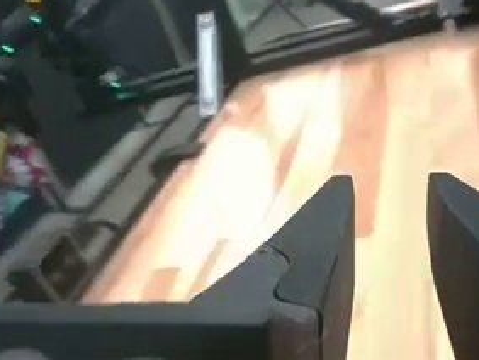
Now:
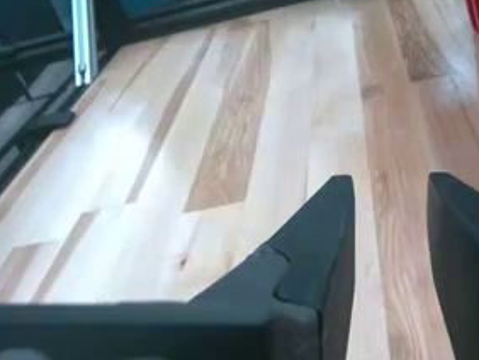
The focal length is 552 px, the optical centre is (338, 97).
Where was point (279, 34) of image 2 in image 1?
[394, 69]
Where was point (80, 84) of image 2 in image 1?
[206, 115]
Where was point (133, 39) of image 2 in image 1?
[252, 73]
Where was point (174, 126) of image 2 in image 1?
[296, 158]
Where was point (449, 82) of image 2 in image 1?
out of view
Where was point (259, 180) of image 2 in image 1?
[383, 216]
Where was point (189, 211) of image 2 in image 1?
hidden
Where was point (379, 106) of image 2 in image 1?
out of view
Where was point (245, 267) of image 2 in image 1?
on the gripper
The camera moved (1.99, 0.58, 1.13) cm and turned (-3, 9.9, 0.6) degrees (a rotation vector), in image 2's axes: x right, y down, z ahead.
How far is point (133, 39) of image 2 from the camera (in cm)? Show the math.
Match in image 1: (252, 73)
Lens distortion: small
Without the rotation = (252, 73) rotated by (3, -9.9, -0.6) degrees = (150, 44)
Disparity in x = 150 − 133 = 17 px
Pixels from centre = 150 − 338 = -188 px
Depth = (focal length × move right − pixels from centre × move ahead) / disparity = (552 × 1.99 − (-188) × 1.13) / 17 = (1098.48 − (-212.44)) / 17 = 1310.92 / 17 = 77.1 cm
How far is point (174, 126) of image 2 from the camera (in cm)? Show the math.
Match in image 1: (296, 158)
Lens distortion: small
Without the rotation = (296, 158) rotated by (3, -9.9, -0.6) degrees = (199, 131)
Disparity in x = 199 − 174 = 25 px
Pixels from centre = 199 − 338 = -139 px
Depth = (focal length × move right − pixels from centre × move ahead) / disparity = (552 × 1.99 − (-139) × 1.13) / 25 = (1098.48 − (-157.07)) / 25 = 1255.55 / 25 = 50.2 cm
